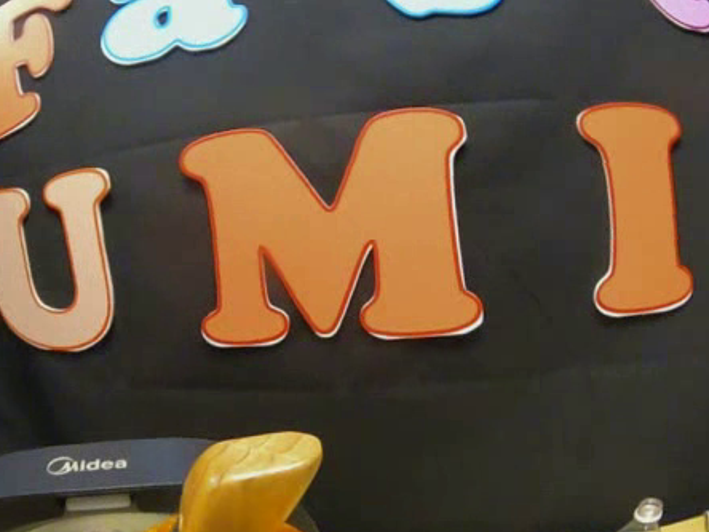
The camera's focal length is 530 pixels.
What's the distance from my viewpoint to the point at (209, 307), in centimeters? 65.8
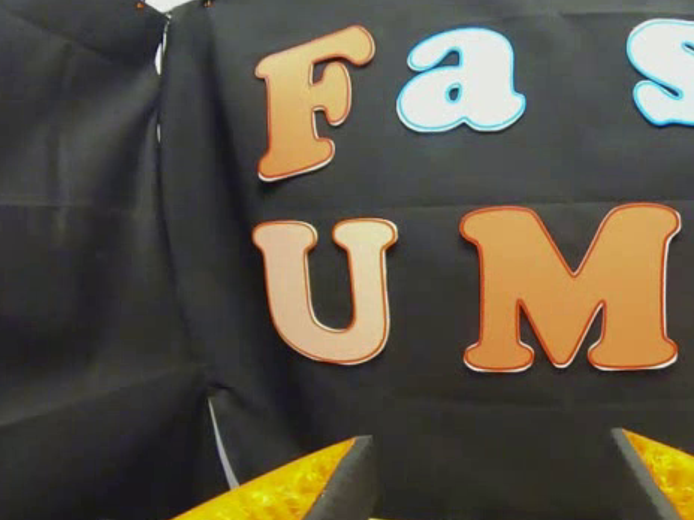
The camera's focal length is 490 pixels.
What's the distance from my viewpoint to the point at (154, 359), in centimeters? 96.3
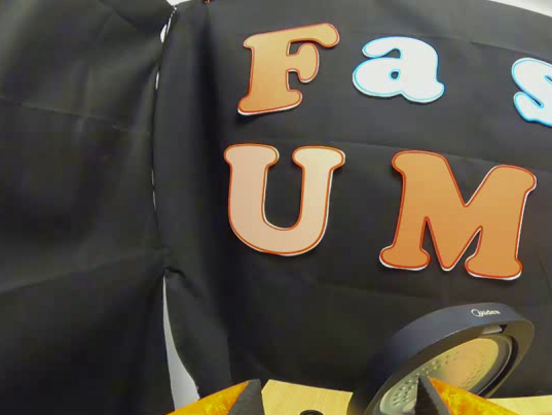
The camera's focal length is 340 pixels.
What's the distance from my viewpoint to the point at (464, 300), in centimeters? 66.8
